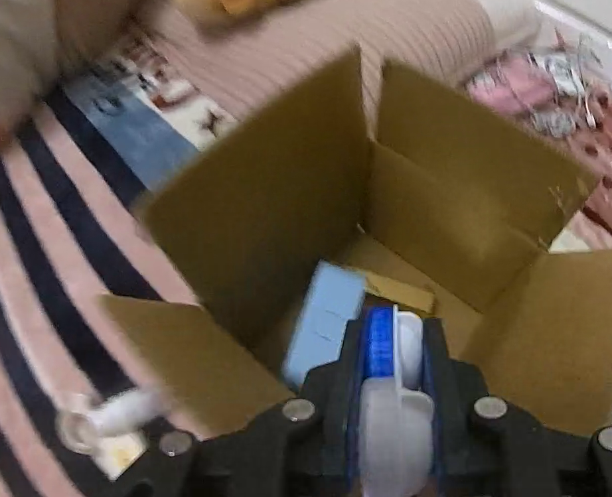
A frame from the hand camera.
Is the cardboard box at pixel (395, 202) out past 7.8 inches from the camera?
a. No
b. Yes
b.
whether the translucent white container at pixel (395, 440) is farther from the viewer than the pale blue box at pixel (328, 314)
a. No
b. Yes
a.
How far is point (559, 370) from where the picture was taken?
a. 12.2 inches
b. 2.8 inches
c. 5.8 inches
c.
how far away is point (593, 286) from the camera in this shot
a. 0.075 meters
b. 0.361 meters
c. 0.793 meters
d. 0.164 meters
d.
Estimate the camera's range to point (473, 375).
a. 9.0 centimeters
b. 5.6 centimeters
a.
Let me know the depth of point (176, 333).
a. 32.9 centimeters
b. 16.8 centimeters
b.
